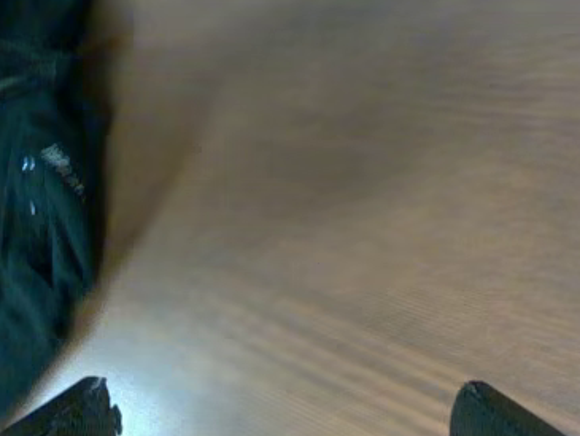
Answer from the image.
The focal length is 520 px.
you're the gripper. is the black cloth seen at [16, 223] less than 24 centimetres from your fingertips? no
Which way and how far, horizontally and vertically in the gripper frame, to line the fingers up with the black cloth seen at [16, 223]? left: 23.5 centimetres, down: 12.2 centimetres
